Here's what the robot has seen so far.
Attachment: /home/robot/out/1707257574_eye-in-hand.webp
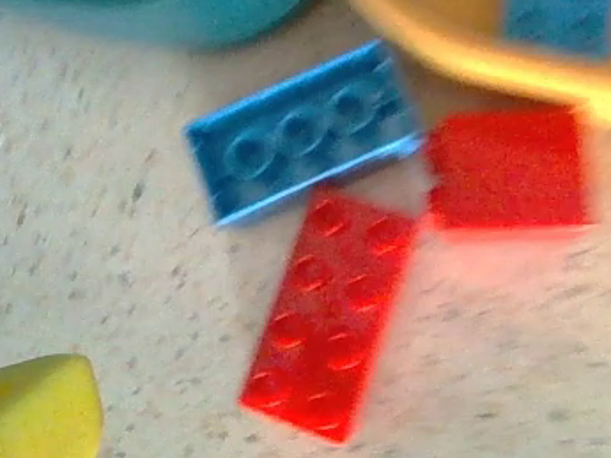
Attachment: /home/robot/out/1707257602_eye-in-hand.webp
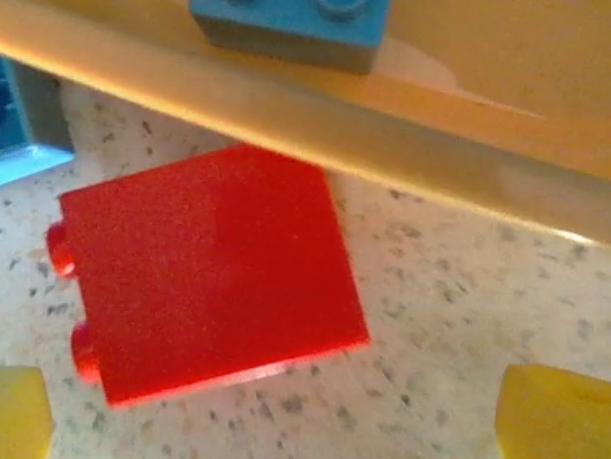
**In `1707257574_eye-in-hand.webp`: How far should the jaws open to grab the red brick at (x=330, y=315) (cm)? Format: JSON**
{"answer_cm": 3.1}

